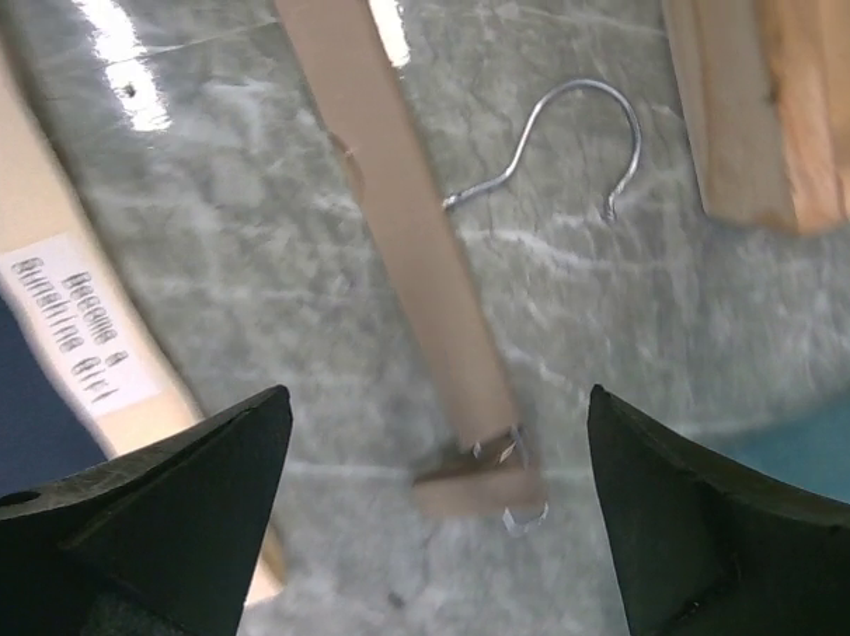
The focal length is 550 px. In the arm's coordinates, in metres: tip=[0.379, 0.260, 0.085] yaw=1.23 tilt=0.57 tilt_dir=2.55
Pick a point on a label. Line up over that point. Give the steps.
Label: at (49, 280)
Where the gripper would land: (415, 321)
Error right in the picture ≈ -0.126 m
Error up in the picture ≈ 0.022 m
Picture right, in the arm's axes = (cos(yaw), sin(yaw)) = (cos(1.23), sin(1.23)) = (0.334, 0.942)
Picture up, in the arm's axes = (-sin(yaw), cos(yaw)) = (-0.942, 0.334)
Move = error right · picture right + error up · picture up = -0.126 · (0.334, 0.942) + 0.022 · (-0.942, 0.334) = (-0.063, -0.111) m
Goal = tip + move = (0.379, 0.260) + (-0.063, -0.111) = (0.316, 0.149) m
Length of the move = √((-0.063)² + (-0.111)²) = 0.128 m
Lined up already (within 0.02 m)? 0.128 ≥ 0.02, so no
